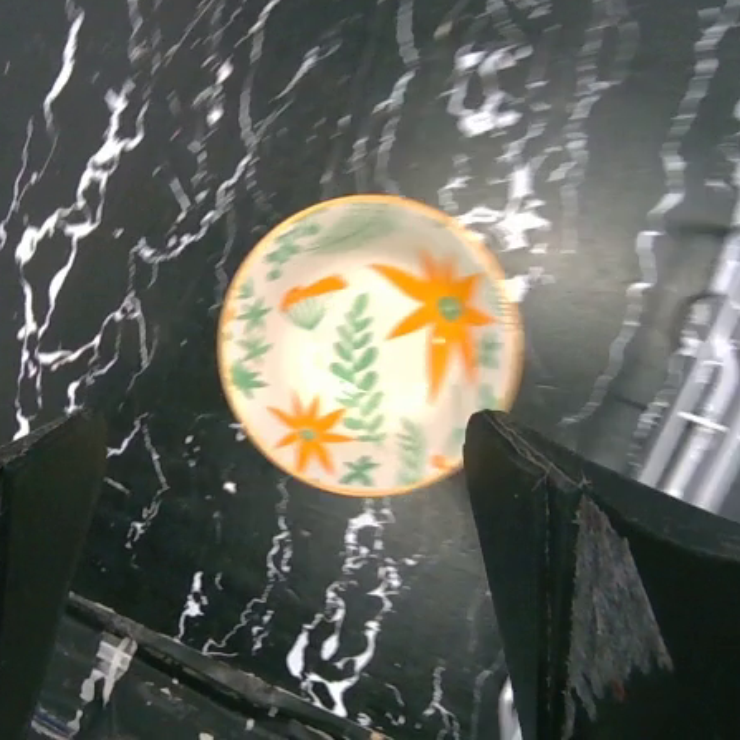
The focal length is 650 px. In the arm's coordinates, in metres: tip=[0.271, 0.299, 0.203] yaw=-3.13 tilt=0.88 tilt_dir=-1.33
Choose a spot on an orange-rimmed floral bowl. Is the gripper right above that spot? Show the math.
Orange-rimmed floral bowl: at (370, 333)
Where the gripper would land: (385, 374)
Error right in the picture ≈ -0.008 m
Error up in the picture ≈ 0.019 m
Picture right, in the arm's axes = (cos(yaw), sin(yaw)) = (cos(-3.13), sin(-3.13)) = (-1.000, -0.012)
Picture up, in the arm's axes = (-sin(yaw), cos(yaw)) = (0.012, -1.000)
Move = error right × picture right + error up × picture up = -0.008 × (-1.000, -0.012) + 0.019 × (0.012, -1.000) = (0.008, -0.019) m
New position = tip + move = (0.271, 0.299) + (0.008, -0.019) = (0.279, 0.280) m
Length of the move = √(0.008² + (-0.019)²) = 0.021 m
Lined up (within 0.02 m)? 0.021 ≥ 0.02, so no
